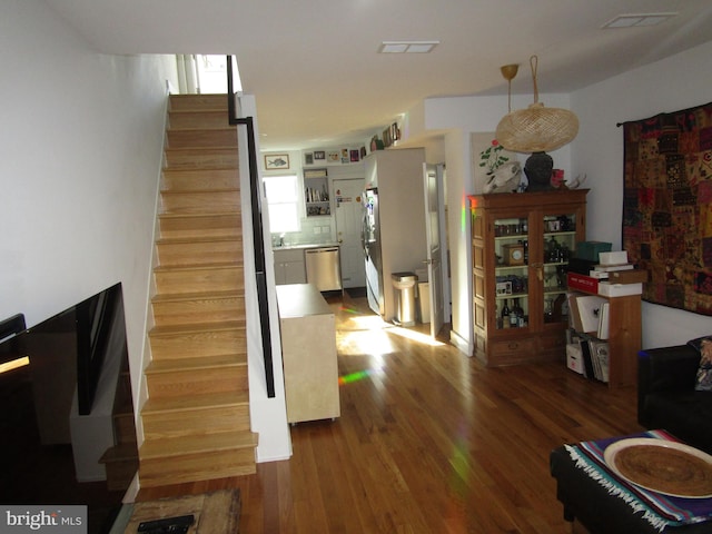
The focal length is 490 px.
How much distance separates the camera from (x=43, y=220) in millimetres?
1974

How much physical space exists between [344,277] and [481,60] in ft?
19.1

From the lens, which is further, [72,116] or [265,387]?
[265,387]

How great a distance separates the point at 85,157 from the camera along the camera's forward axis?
248 cm

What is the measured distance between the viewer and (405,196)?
253 inches

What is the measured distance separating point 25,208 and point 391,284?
5000 mm

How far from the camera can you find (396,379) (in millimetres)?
4418

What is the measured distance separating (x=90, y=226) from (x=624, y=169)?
3.97 metres

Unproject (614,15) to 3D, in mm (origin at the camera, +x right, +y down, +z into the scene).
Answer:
(1400, -1364, 2652)

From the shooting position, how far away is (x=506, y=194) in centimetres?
436

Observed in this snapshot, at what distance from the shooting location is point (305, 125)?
5.84m

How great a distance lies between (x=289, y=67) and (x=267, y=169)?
5532mm

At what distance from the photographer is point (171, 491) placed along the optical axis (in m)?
2.86

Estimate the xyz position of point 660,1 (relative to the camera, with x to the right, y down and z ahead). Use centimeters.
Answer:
(155, -135, 249)

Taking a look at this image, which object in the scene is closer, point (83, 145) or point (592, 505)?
point (592, 505)

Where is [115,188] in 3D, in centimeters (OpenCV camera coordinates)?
(-144, -47, 292)

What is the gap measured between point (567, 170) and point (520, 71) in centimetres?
156

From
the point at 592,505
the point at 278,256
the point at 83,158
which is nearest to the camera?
the point at 592,505

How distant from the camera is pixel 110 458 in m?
1.69

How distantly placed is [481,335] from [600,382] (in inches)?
42.9

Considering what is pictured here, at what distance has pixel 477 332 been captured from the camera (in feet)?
15.8

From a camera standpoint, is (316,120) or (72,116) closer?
(72,116)

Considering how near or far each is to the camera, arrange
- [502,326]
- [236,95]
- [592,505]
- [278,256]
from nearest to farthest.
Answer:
[592,505] < [236,95] < [502,326] < [278,256]
